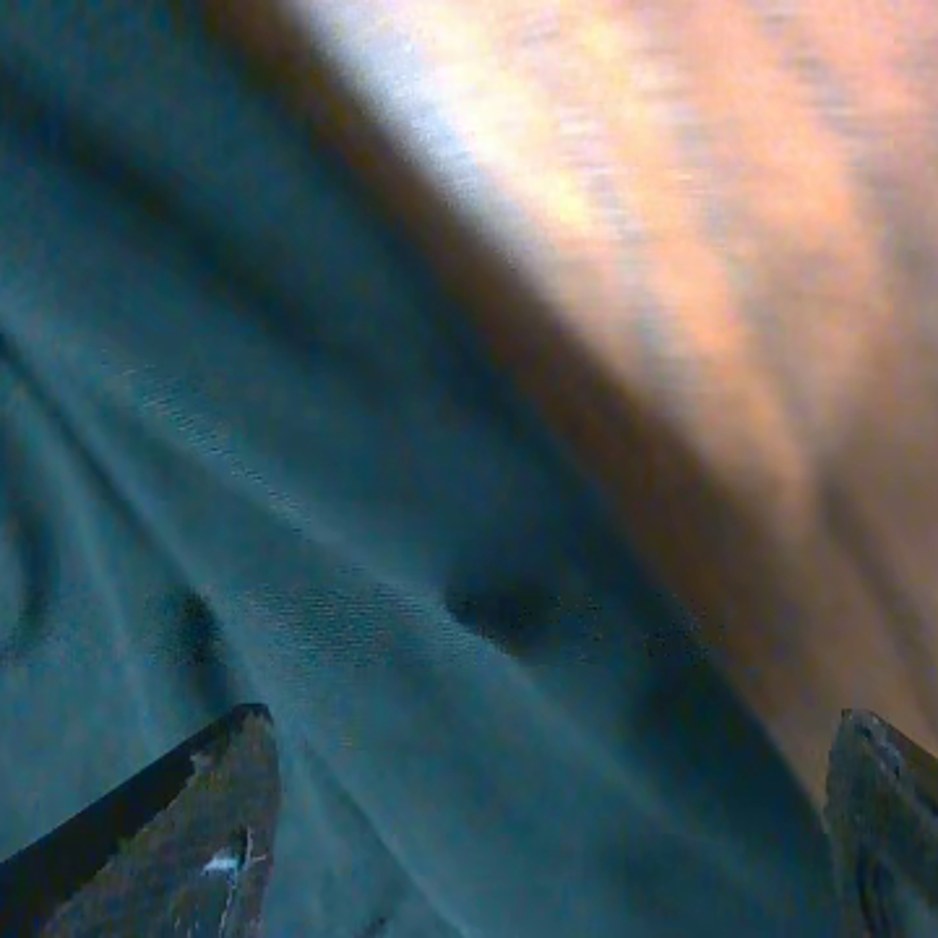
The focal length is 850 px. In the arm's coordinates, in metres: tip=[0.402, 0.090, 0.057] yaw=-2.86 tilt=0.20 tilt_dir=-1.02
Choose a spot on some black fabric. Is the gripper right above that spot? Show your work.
Black fabric: at (147, 467)
Going straight down, the gripper lands at: (572, 573)
Gap right in the image ~ -0.081 m
Gap up in the image ~ 0.018 m
Image right, in the arm's axes = (cos(yaw), sin(yaw)) = (cos(-2.86), sin(-2.86)) = (-0.961, -0.278)
Image up, in the arm's axes = (-sin(yaw), cos(yaw)) = (0.278, -0.961)
Move = gap right * image right + gap up * image up = -0.081 * (-0.961, -0.278) + 0.018 * (0.278, -0.961) = (0.083, 0.005) m
New position = tip + move = (0.402, 0.090) + (0.083, 0.005) = (0.485, 0.095) m
Distance to move = sqrt(0.083**2 + 0.005**2) = 0.083 m
Lined up (within 0.02 m)? 0.083 >= 0.02, so no
